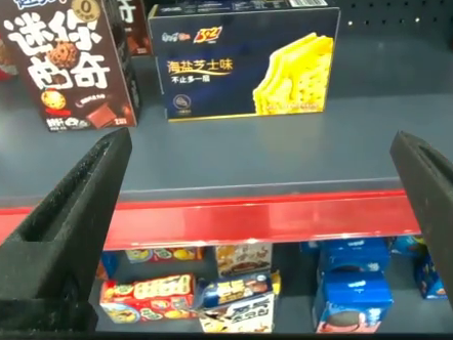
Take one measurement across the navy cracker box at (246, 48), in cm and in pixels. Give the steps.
Real span ≈ 10.4 cm
Edges: (244, 1), (250, 115)
Span in pixels = √((250 − 244)² + (115 − 1)²) = 114 px
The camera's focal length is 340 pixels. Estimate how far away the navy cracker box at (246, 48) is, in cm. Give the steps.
Depth = focal length × real span ÷ span in pixels = 340 × 10.4 ÷ 114 = 31.0 cm
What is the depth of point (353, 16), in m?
0.461
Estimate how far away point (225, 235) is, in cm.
27.0
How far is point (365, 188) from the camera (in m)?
0.276
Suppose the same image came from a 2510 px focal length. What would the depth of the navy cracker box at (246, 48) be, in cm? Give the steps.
Depth = focal length × real span ÷ span in pixels = 2510 × 10.4 ÷ 114 = 229.0 cm
